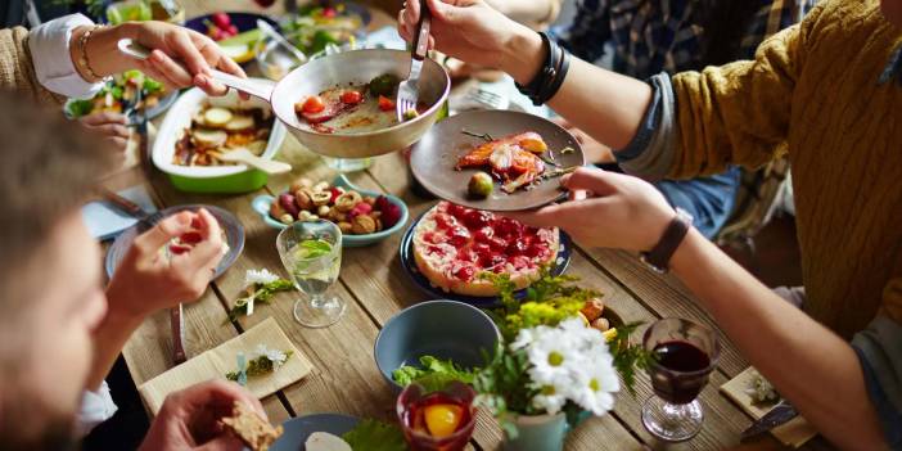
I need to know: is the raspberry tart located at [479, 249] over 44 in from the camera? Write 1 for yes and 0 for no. 1
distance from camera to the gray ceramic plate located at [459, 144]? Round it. 156 cm
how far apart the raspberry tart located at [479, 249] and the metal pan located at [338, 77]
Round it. 32 cm
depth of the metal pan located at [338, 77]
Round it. 157 cm
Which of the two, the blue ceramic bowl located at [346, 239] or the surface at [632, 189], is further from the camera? The blue ceramic bowl located at [346, 239]
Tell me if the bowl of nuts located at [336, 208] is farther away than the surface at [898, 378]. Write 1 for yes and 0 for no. 1
